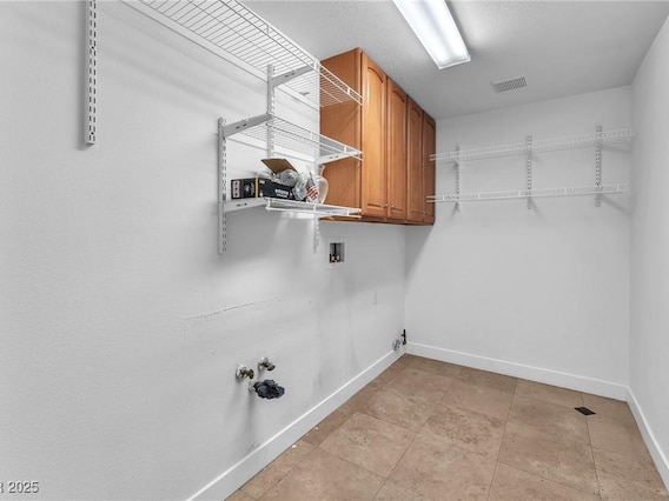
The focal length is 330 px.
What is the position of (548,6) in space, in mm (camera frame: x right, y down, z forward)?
(1092, -1244, 1624)

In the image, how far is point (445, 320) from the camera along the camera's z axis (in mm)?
3278

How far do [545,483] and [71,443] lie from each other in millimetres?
2122

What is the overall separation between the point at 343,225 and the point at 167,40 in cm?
152

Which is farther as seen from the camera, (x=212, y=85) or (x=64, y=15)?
(x=212, y=85)

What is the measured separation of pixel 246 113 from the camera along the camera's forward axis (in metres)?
1.74

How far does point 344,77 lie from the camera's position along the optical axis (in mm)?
2085

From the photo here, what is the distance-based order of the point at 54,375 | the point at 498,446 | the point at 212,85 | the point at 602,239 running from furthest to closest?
the point at 602,239 → the point at 498,446 → the point at 212,85 → the point at 54,375

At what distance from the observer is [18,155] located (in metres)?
1.02

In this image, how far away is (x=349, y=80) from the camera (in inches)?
81.3

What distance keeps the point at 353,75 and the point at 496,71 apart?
106 centimetres

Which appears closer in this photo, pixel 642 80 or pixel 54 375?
pixel 54 375

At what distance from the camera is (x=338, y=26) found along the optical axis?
1.80 metres

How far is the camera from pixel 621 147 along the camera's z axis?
8.12 feet

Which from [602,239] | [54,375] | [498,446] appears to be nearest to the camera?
[54,375]

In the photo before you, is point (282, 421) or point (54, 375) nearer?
point (54, 375)

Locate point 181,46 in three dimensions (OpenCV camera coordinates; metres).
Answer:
(-0.65, -0.88, 1.44)

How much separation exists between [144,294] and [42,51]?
0.85m

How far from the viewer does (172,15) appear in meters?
1.43

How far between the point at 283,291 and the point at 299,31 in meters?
1.48

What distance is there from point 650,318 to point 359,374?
2.00 metres

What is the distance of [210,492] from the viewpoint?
156 centimetres

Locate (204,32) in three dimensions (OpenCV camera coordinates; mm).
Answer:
(-593, -1003, 1536)
